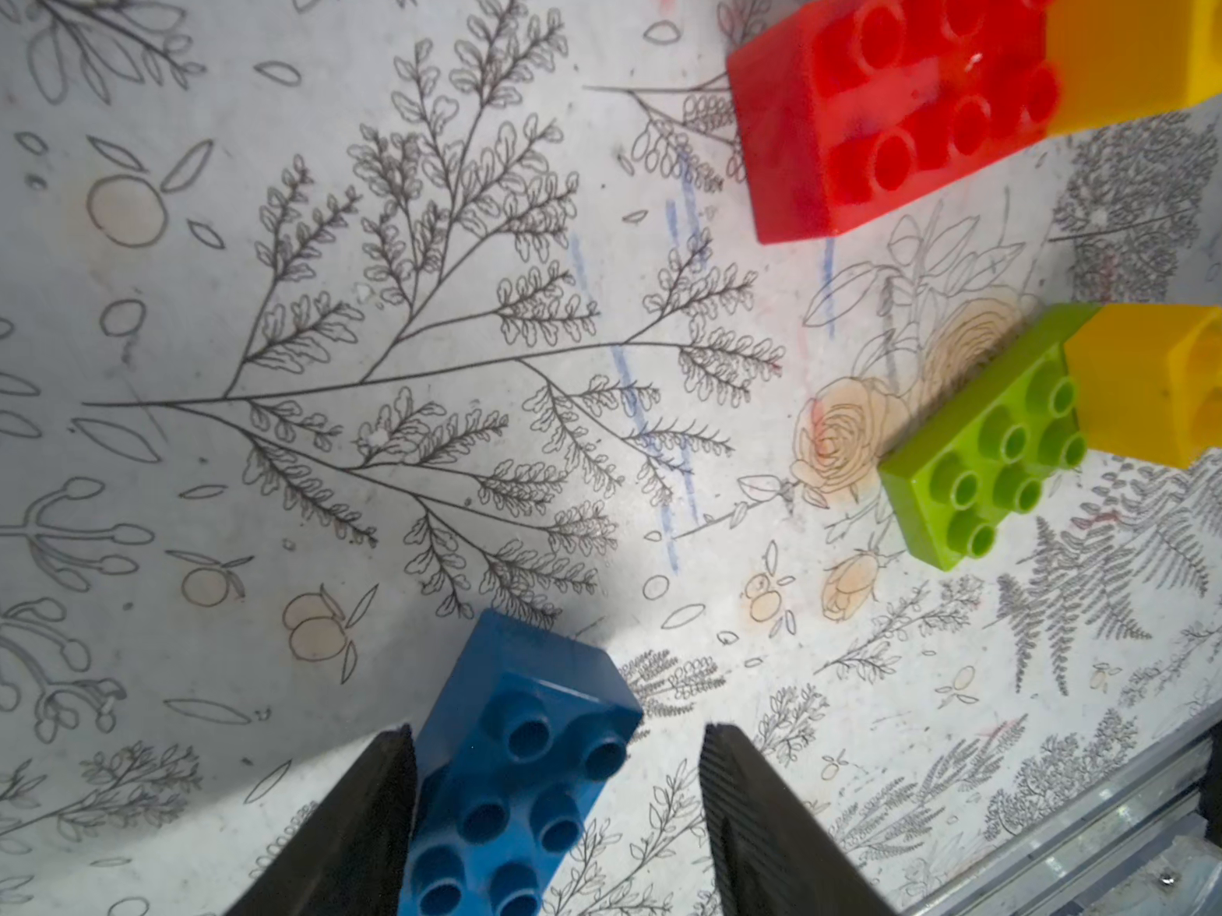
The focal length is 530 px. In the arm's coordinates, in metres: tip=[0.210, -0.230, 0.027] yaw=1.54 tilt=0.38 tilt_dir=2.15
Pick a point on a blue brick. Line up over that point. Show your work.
Blue brick: pixel (526, 702)
Spot straight below the gripper: (550, 749)
Gap right in the picture ≈ -0.005 m
Gap up in the picture ≈ 0.013 m
Picture right, in the arm's axes = (cos(yaw), sin(yaw)) = (cos(1.54), sin(1.54)) = (0.031, 1.000)
Picture up, in the arm's axes = (-sin(yaw), cos(yaw)) = (-1.000, 0.031)
Move = gap right × picture right + gap up × picture up = -0.005 × (0.031, 1.000) + 0.013 × (-1.000, 0.031) = (-0.013, -0.005) m
Goal = tip + move = (0.210, -0.230) + (-0.013, -0.005) = (0.197, -0.235) m
Distance to move = √((-0.013)² + (-0.005)²) = 0.014 m
Already lined up (within 0.02 m)? 0.014 < 0.02, so yes
